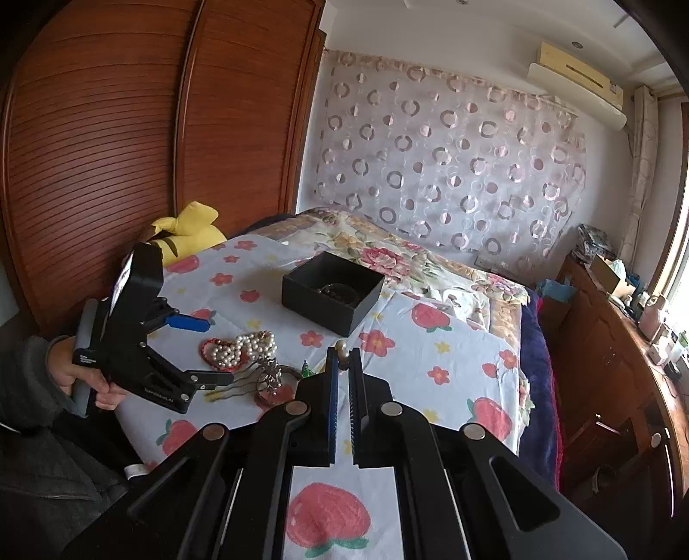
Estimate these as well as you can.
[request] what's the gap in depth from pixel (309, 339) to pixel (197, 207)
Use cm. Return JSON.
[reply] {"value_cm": 33.5}
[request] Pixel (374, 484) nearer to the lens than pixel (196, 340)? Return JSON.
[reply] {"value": true}
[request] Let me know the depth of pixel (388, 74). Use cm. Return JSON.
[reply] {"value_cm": 162.8}
